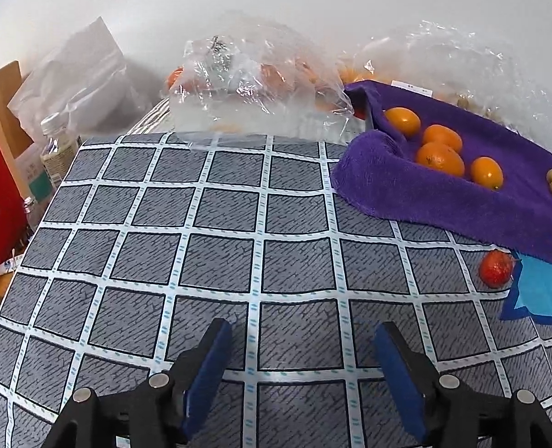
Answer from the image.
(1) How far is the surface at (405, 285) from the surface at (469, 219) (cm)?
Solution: Around 7.2 cm
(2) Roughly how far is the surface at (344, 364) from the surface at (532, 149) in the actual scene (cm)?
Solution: Around 39.7 cm
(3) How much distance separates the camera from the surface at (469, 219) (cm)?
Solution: Around 15.4 cm
